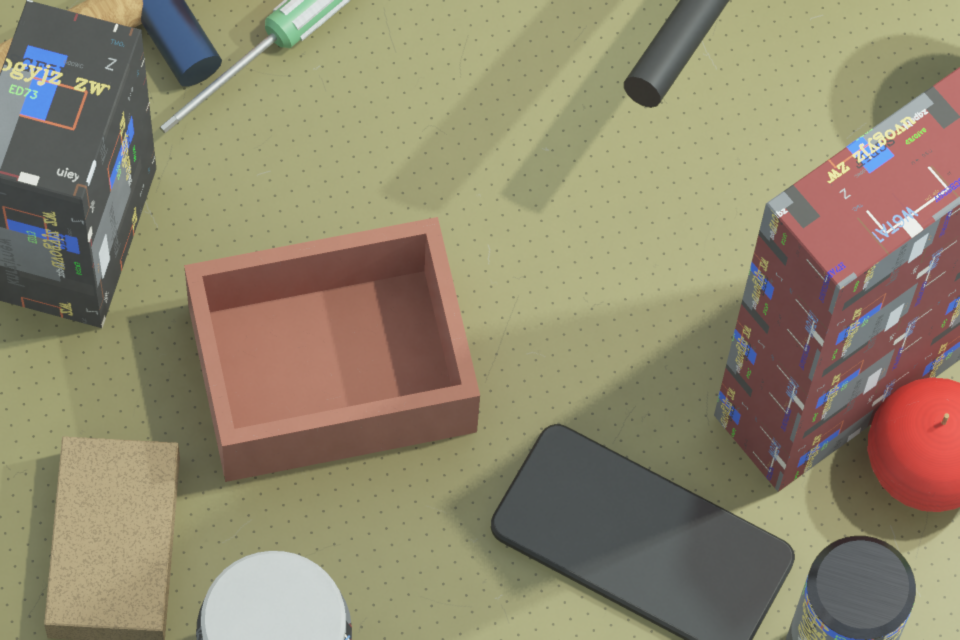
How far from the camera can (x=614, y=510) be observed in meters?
2.01

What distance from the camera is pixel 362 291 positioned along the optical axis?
6.746 ft

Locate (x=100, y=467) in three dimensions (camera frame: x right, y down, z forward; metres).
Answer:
(-0.196, 0.076, 1.991)

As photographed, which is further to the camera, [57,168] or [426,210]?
[426,210]

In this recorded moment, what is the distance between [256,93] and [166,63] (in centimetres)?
5.3

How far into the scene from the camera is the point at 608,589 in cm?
199.1

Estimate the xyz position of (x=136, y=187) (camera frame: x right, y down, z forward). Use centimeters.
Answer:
(-18.2, -7.0, 203.5)

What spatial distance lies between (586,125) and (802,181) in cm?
32.9

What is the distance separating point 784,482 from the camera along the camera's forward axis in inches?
79.28

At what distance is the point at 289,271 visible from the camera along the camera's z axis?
202.2cm

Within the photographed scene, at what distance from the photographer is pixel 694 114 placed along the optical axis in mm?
2106

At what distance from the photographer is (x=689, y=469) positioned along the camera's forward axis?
2.03 m

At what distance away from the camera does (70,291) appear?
200.9 cm

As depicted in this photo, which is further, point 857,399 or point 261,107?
point 261,107

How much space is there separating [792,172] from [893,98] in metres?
0.07

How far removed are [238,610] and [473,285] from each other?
0.881 ft

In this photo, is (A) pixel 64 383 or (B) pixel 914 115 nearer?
(B) pixel 914 115

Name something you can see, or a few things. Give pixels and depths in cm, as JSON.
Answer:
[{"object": "bin", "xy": [332, 349], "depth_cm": 204.3}]
